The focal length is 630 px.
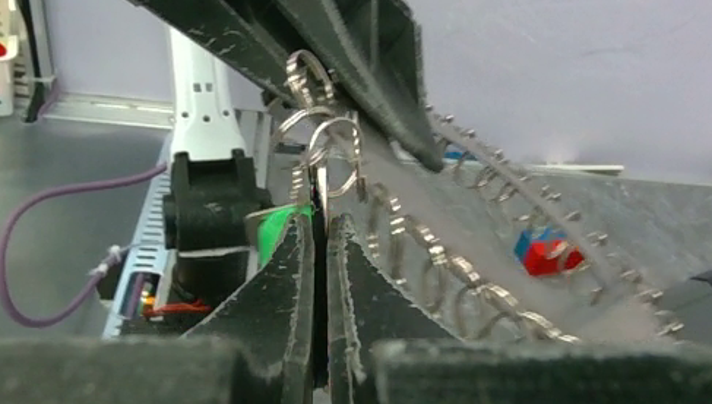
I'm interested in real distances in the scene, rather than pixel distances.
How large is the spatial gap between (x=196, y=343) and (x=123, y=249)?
62.8cm

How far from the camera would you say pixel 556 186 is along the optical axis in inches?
32.86

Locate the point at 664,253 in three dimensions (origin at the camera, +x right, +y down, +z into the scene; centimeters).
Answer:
(35.9, 5.9, 75.6)

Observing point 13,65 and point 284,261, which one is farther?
point 13,65

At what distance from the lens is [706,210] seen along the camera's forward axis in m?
0.840

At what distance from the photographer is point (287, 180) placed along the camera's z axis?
2.382 feet

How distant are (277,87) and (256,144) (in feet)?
1.811

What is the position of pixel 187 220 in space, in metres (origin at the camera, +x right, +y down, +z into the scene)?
(-0.131, 0.014, 0.488)

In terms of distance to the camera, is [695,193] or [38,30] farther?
[695,193]

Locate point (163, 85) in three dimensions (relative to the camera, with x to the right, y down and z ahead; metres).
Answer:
(-0.254, -0.153, 0.810)

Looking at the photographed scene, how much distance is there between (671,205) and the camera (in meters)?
0.835

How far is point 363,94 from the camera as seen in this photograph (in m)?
0.195

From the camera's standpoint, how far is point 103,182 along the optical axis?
68.9 cm

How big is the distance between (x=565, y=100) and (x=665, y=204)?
0.607ft

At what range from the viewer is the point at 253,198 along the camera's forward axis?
0.511 metres

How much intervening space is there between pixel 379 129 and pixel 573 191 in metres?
0.683

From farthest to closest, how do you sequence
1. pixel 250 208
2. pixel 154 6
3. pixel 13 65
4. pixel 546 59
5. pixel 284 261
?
pixel 546 59 > pixel 13 65 > pixel 250 208 > pixel 154 6 > pixel 284 261

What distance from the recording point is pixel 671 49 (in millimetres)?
821

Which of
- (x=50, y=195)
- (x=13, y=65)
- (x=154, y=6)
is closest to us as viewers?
(x=154, y=6)

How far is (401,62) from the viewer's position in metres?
0.235

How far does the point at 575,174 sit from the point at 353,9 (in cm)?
69.2

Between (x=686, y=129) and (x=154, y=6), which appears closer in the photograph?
(x=154, y=6)

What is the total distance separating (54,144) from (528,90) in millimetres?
607
